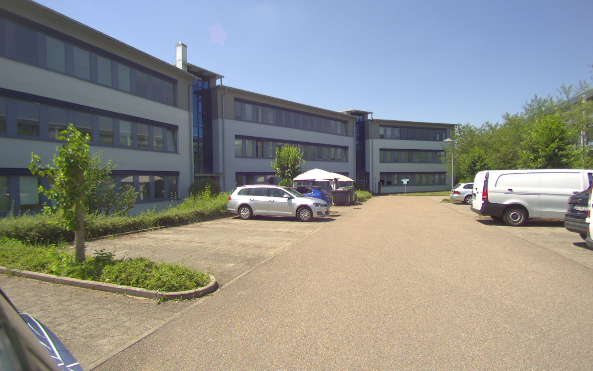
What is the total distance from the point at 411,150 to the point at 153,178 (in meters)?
35.9

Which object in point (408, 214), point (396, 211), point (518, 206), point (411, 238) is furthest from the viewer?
point (396, 211)

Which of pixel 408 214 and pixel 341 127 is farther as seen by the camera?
pixel 341 127

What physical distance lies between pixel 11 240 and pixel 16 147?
388 inches

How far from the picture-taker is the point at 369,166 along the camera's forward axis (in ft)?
137

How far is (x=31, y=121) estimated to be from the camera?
45.4 feet

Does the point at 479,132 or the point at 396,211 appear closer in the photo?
the point at 396,211

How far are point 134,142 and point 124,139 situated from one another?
0.58 metres

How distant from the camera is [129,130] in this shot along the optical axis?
18592 millimetres

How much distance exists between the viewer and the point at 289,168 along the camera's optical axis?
15.1 meters

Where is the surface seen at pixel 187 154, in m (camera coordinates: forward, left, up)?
(23.14, 7.83, 2.21)

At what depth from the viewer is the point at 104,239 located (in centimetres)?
828

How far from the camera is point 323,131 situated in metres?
35.9

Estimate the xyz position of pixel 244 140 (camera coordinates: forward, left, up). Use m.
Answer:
(27.92, 4.34, 3.90)

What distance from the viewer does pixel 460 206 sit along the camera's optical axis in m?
19.6

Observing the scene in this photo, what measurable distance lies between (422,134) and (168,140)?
120ft

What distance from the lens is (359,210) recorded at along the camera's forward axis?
58.0 ft

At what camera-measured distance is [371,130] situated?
137ft

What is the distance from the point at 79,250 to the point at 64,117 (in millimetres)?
11498

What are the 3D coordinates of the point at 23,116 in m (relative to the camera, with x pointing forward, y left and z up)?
(13.56, 11.80, 2.92)

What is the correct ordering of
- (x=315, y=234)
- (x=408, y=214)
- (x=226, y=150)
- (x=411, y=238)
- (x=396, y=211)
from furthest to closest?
(x=226, y=150) → (x=396, y=211) → (x=408, y=214) → (x=315, y=234) → (x=411, y=238)

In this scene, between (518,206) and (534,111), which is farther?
(534,111)

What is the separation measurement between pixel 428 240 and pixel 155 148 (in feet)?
62.5
